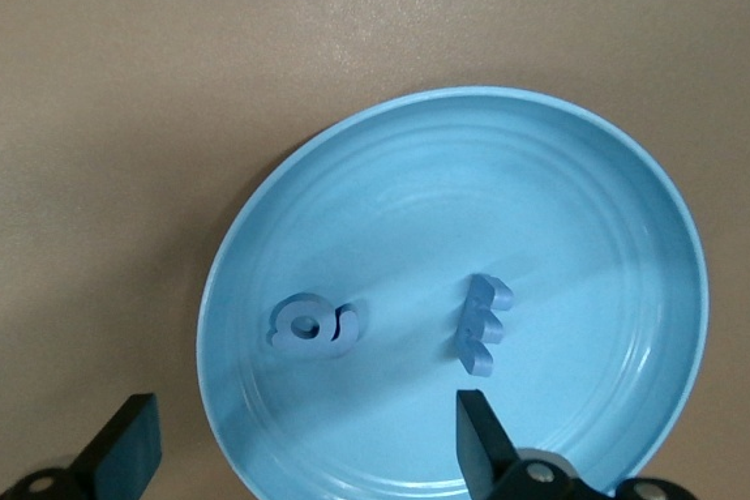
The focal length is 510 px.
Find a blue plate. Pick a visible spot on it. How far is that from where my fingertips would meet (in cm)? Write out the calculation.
Where the fingertips would meet: at (308, 398), depth ≈ 16.4 cm
Blue plate: at (600, 199), depth ≈ 19.7 cm
Ahead = object depth − fingertip depth = 19.7 − 16.4 = 3.3 cm
Right of the fingertips ≈ 11.2 cm
Down from the fingertips ≈ -6.6 cm
Straight-line distance = √(ahead² + right² + down²) = √(3.3² + 11.2² + (-6.6)²) = 13.4 cm
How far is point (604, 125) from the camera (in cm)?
17.2
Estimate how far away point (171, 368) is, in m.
0.208
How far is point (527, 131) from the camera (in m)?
0.186
